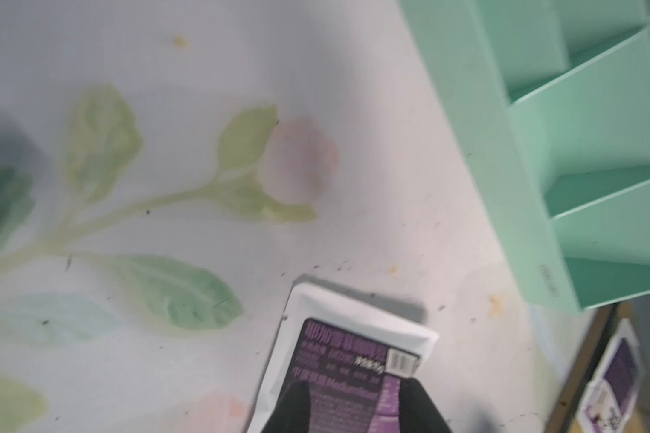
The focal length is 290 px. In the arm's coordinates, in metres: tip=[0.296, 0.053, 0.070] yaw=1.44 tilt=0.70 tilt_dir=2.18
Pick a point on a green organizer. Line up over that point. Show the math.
Green organizer: at (532, 22)
Spot straight below the gripper: (290, 323)
Error right in the picture: about 0.119 m
Error up in the picture: about 0.151 m
Picture right, in the arm's axes = (cos(yaw), sin(yaw)) = (cos(1.44), sin(1.44)) = (0.130, 0.991)
Picture up, in the arm's axes = (-sin(yaw), cos(yaw)) = (-0.991, 0.130)
Move = error right * picture right + error up * picture up = 0.119 * (0.130, 0.991) + 0.151 * (-0.991, 0.130) = (-0.134, 0.138) m
Goal = tip + move = (0.296, 0.053) + (-0.134, 0.138) = (0.162, 0.191) m
Length of the move = sqrt((-0.134)^2 + 0.138^2) = 0.192 m
Already lined up (within 0.02 m)? 0.192 >= 0.02, so no
